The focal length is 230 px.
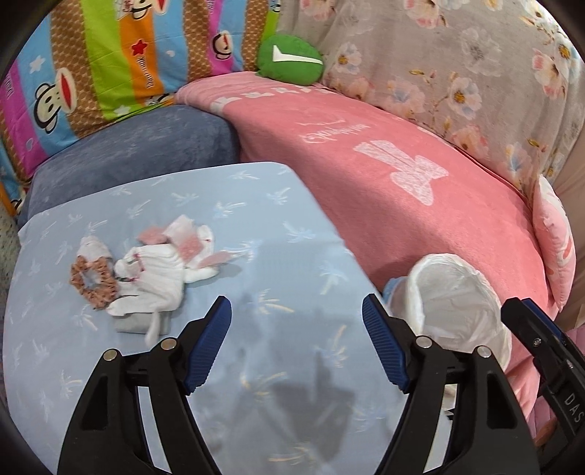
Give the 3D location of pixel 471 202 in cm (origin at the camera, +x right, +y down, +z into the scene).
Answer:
(44.7, -9.4, 44.4)

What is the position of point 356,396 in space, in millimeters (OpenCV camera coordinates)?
(63, 168, 191)

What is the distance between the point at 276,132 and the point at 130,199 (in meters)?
0.366

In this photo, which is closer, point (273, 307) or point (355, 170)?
point (273, 307)

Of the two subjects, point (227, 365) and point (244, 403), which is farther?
point (227, 365)

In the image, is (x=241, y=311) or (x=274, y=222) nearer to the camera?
(x=241, y=311)

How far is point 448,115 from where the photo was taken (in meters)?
0.678

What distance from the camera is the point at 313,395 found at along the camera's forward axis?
18.9 cm

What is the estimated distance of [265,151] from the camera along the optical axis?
56.0 centimetres

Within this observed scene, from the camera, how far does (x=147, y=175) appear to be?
0.483 meters

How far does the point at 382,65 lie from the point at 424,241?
86.3 cm

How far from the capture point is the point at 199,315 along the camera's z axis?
0.740ft

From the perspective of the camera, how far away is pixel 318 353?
0.724 ft

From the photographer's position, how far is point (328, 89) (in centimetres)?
99.9

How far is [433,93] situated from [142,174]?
1.080m

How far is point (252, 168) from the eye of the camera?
431 mm

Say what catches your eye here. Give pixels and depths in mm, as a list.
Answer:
- white sock (165, 270): 219 mm
- pale blue sheet (278, 227): 336 mm

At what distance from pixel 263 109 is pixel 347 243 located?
1.451 feet
